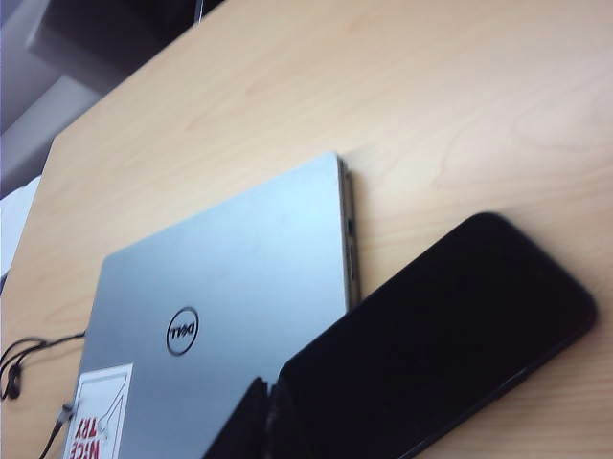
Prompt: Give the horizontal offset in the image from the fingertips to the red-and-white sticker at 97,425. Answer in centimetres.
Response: Left by 18.3 centimetres.

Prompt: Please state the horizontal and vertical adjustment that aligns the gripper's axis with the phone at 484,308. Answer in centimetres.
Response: Right by 9.6 centimetres, down by 7.2 centimetres.

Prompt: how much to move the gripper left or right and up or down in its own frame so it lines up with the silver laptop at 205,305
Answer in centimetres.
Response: Left by 8.2 centimetres, down by 15.7 centimetres.

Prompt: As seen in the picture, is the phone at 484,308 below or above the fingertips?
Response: Above.

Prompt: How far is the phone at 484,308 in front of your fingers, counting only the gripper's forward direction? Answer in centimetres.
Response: 11.1 centimetres.

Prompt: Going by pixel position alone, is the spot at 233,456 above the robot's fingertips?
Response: No.

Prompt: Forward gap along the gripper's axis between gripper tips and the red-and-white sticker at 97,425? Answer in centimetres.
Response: 17.0 centimetres.

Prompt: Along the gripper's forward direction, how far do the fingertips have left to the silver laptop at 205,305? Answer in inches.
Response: 8.1 inches.

